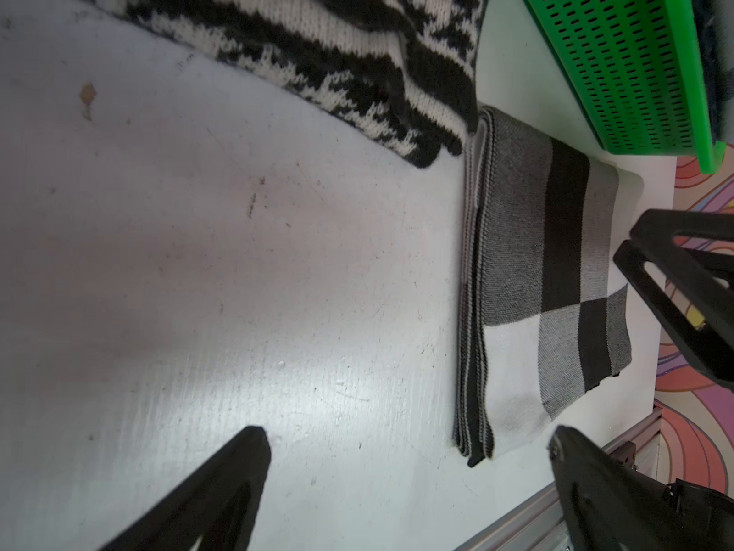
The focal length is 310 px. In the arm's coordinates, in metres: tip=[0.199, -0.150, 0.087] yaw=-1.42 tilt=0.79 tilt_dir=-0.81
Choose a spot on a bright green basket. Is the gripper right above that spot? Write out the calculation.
Bright green basket: pixel (625, 47)
Where the gripper would land: (309, 372)
Error right in the picture ~ 0.229 m
Error up in the picture ~ 0.204 m
Picture right, in the arm's axes = (cos(yaw), sin(yaw)) = (cos(-1.42), sin(-1.42)) = (0.150, -0.989)
Picture up, in the arm's axes = (-sin(yaw), cos(yaw)) = (0.989, 0.150)
Move = error right * picture right + error up * picture up = 0.229 * (0.150, -0.989) + 0.204 * (0.989, 0.150) = (0.236, -0.196) m
Target = tip + move = (0.199, -0.150) + (0.236, -0.196) = (0.435, -0.346) m
Distance to move = sqrt(0.236**2 + (-0.196)**2) = 0.307 m
Lined up (within 0.02 m)? 0.307 >= 0.02, so no
